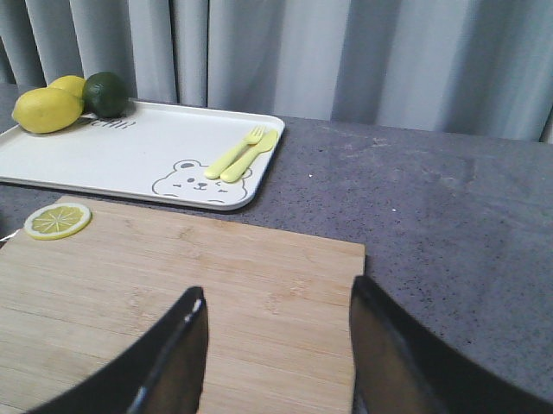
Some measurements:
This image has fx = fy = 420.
If I'm looking through this camera, how far away is the wooden cutting board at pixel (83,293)? ~34.6 centimetres.
What direction, left or right, puts the gripper in line with the wooden cutting board? Left.
